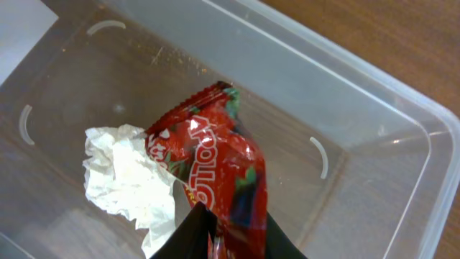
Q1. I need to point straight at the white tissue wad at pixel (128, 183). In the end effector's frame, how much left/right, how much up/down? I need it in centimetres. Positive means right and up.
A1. (-7.2, -3.5)

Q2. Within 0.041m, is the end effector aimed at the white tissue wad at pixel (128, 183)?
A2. Nope.

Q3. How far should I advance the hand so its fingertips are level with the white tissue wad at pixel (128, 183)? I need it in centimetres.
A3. 6.2

